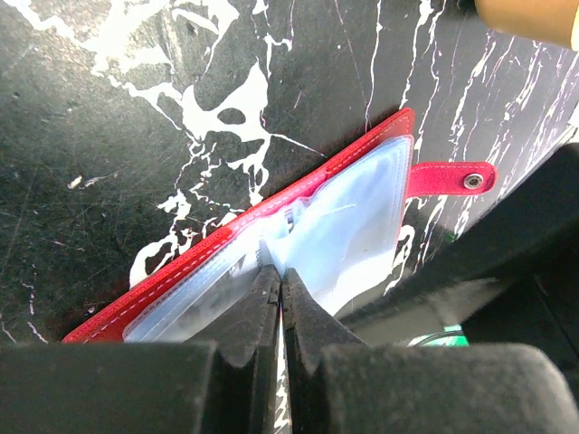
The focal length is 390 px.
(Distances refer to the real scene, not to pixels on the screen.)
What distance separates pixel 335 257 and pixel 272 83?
8.4cm

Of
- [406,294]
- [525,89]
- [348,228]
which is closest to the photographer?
[406,294]

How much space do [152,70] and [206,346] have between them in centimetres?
7.0

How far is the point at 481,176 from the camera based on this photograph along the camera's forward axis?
0.199 meters

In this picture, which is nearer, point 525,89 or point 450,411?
point 450,411

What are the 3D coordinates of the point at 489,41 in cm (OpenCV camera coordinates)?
(10.5, -9.2, 20.4)

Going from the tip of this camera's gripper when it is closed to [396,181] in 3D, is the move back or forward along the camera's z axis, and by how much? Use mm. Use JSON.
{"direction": "forward", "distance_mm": 26}

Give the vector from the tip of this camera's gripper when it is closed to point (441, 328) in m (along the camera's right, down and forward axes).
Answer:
(0.071, 0.030, 0.023)

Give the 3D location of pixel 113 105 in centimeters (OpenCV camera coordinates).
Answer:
(-3.7, -2.4, 8.2)

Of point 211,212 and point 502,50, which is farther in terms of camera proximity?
point 502,50

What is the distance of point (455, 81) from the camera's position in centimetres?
19.8

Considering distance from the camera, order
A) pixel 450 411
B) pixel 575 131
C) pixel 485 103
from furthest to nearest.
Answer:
pixel 575 131
pixel 485 103
pixel 450 411

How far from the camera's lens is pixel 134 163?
92 mm

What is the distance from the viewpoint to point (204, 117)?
0.100m

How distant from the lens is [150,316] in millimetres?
112

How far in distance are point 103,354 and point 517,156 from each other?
1.413 ft

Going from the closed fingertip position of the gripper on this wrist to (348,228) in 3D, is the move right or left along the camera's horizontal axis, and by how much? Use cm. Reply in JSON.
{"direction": "right", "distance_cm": 2.9}

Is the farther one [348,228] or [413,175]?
[413,175]

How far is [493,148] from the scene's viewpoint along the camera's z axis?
0.308m

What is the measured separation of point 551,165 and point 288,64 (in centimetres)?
8.8

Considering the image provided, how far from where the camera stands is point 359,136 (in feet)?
0.518

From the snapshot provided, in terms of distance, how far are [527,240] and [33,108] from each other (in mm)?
138

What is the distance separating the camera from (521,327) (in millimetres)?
148

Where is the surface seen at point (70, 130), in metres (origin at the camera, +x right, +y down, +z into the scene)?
(-0.044, -0.017, 0.078)

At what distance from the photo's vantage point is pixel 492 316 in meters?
0.160

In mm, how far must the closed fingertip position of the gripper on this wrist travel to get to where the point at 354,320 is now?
35

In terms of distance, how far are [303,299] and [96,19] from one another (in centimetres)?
7.6
